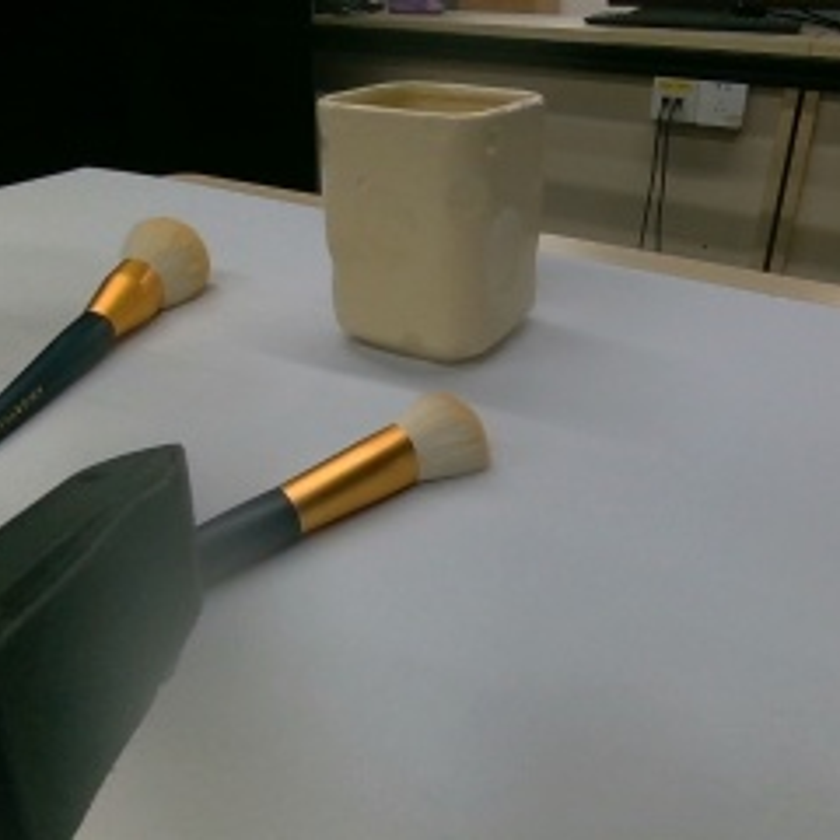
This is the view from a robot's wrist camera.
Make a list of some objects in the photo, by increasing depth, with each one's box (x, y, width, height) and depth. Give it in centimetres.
1. makeup brush: [196, 392, 294, 192]; 26.0 cm
2. beige ceramic cup: [318, 80, 224, 280]; 30.2 cm
3. white power socket: [651, 77, 98, 53]; 139.6 cm

